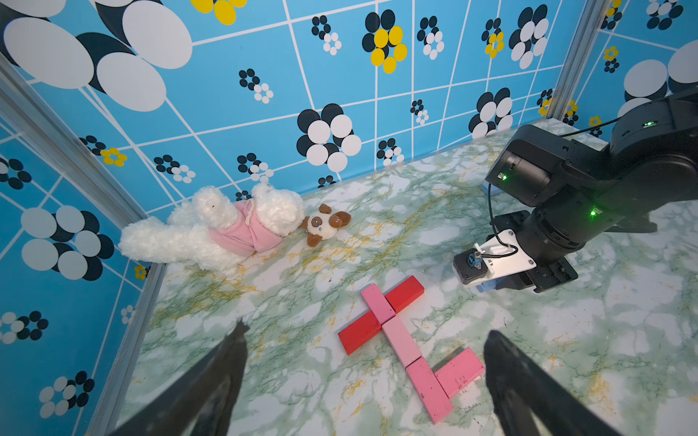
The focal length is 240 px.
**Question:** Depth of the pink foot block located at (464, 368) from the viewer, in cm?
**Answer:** 32 cm

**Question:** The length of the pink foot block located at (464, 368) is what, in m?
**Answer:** 0.06 m

